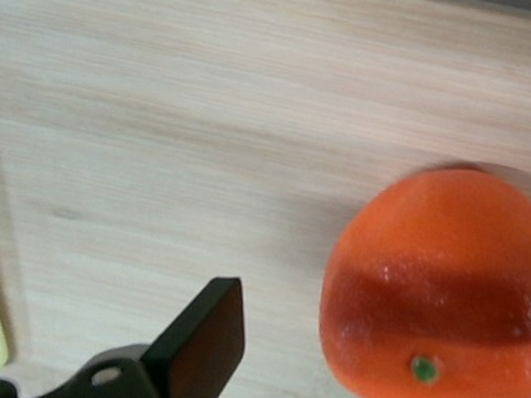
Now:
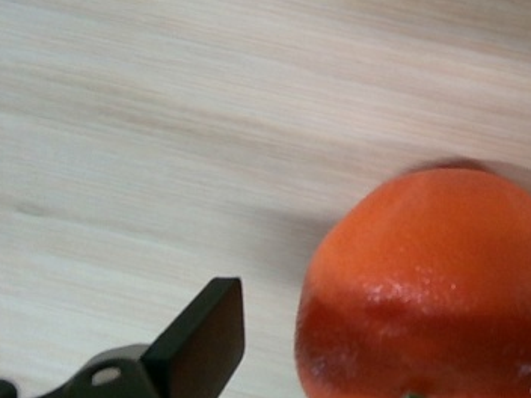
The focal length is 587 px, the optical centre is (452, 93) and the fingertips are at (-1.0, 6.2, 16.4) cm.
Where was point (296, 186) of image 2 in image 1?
[300, 189]
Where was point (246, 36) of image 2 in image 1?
[258, 59]
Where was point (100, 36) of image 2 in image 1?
[131, 60]
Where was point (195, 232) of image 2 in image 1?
[211, 232]
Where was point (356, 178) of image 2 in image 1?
[354, 182]
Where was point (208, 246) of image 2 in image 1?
[223, 245]
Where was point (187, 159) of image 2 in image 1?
[205, 166]
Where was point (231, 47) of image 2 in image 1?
[245, 68]
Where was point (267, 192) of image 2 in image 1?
[275, 195]
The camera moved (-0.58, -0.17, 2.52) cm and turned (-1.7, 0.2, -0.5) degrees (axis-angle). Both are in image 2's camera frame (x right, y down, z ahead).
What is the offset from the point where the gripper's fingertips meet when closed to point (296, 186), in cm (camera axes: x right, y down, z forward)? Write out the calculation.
Match in image 1: (300, 189)
Lens distortion: small
Without the rotation = (300, 189) rotated by (1.7, -0.2, 0.5) degrees = (298, 170)
Parallax in y = 170 - 186 = -16 px
Pixels from centre = 170 - 93 = 77 px
Depth = (focal length * move down - pixels from centre * move ahead) / parallax = (587 * (-0.17) - 77 * 2.52) / (-16) = (-99.79 - 194.04) / (-16) = -293.83 / (-16) = 18.4 cm
Right of the camera = (x - centre x) * depth / focal length = (296 - 452) * 18.4 / 587 = -4.9 cm
Down from the camera = (y - centre y) * depth / focal length = (186 - 93) * 18.4 / 587 = 2.9 cm
From the fingertips = (right, down, depth) - fingertips = (-4.9, 2.9, 18.4) - (-1.0, 6.2, 16.4) = (-3.9, -3.3, 2.0) cm
Would closing now pinch that exact spot? no
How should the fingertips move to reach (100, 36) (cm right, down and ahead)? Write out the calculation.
Match in image 1: (131, 60)
Lens distortion: small
Without the rotation = (131, 60) rotated by (1.7, -0.2, 0.5) degrees = (128, 40)
Parallax in x = 128 - 100 = 28 px
Pixels from centre = 128 - 452 = -324 px
Depth = (focal length * move right - pixels from centre * move ahead) / parallax = (587 * (-0.58) - (-324) * 2.52) / 28 = (-340.46 - (-816.48)) / 28 = 476.02 / 28 = 17.0 cm
Right of the camera = (x - centre x) * depth / focal length = (100 - 452) * 17.0 / 587 = -10.2 cm
Down from the camera = (y - centre y) * depth / focal length = (36 - 93) * 17.0 / 587 = -1.7 cm
From the fingertips = (right, down, depth) - fingertips = (-10.2, -1.7, 17.0) - (-1.0, 6.2, 16.4) = (-9.2, -7.9, 0.6) cm
Would closing now pinch that exact spot? no
